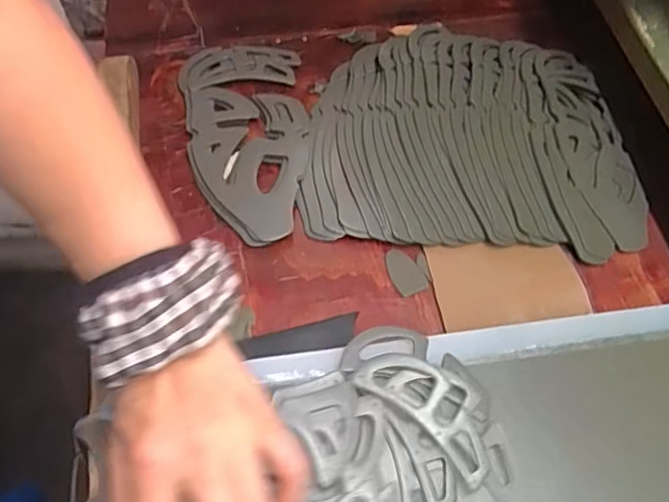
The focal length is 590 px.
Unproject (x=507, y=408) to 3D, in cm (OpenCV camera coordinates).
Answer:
(11.3, 10.3, 38.9)

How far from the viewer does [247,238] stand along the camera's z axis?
490 millimetres

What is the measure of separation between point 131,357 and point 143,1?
0.47 meters

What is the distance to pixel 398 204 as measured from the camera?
49.5 cm

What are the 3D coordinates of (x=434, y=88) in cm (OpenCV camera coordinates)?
(9.0, -14.6, 53.3)

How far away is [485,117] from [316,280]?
21.2cm

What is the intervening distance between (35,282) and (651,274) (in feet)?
4.35

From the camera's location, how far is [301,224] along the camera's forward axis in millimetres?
499

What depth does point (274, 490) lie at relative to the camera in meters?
0.30

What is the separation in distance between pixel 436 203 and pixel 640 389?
0.671ft

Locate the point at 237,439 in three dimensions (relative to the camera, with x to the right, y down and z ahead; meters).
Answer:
(-0.049, 0.095, 0.300)

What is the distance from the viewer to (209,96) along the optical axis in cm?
55.8

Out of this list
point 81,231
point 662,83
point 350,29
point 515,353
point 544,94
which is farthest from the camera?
point 350,29

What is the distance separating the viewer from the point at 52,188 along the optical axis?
29.5 centimetres

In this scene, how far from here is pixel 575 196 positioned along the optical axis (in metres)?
0.51

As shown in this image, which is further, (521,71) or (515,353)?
(521,71)

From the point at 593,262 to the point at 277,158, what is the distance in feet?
0.93

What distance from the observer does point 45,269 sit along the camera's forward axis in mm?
1397

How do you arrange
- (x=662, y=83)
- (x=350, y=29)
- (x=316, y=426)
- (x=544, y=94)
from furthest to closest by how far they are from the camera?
(x=350, y=29) > (x=544, y=94) > (x=662, y=83) > (x=316, y=426)

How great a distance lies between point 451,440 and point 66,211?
0.26 metres

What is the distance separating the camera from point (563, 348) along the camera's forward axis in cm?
41.1

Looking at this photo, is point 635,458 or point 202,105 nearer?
point 635,458

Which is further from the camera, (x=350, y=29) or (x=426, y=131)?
(x=350, y=29)
